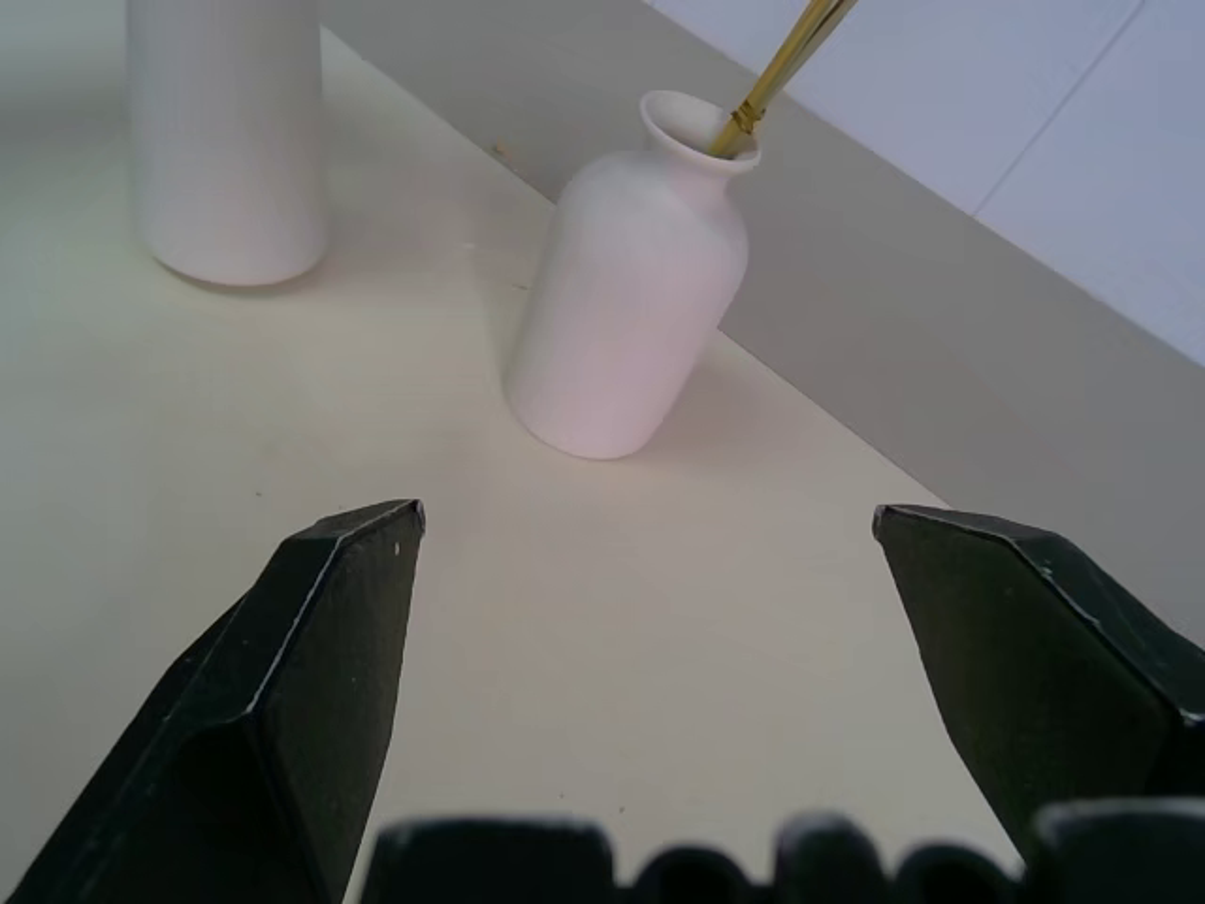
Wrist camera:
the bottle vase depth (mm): 272
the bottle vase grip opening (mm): 72
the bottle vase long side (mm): 147
